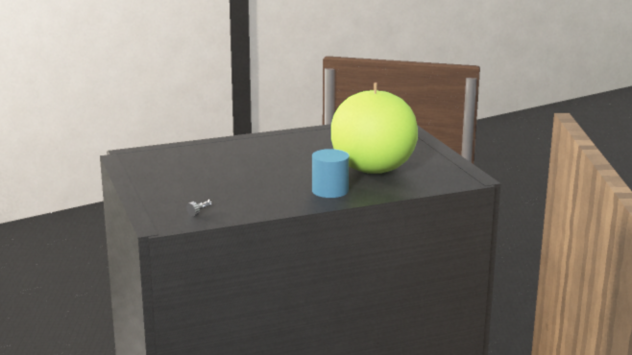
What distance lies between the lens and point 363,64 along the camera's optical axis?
2628 mm

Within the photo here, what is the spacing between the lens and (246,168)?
93.2 cm

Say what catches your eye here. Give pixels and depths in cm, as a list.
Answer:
- bolt (196, 207): 82.4 cm
- cylinder (329, 173): 85.8 cm

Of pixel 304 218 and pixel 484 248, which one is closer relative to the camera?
pixel 304 218

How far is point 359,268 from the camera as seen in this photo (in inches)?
34.31

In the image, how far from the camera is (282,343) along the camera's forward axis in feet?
2.859

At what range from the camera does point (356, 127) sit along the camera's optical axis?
881 mm

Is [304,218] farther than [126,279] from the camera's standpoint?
No

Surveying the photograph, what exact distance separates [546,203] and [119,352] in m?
0.637

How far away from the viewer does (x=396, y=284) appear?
892 millimetres

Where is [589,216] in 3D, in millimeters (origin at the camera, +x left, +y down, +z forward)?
(-320, 46, 1151)

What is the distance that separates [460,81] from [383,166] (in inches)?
68.37

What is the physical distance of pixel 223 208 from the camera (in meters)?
0.845

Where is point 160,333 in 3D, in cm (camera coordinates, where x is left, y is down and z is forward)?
(12.9, 13.0, 82.4)

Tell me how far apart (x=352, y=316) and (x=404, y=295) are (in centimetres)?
5.3

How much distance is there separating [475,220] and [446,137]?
5.810 feet

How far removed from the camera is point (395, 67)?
8.565 feet
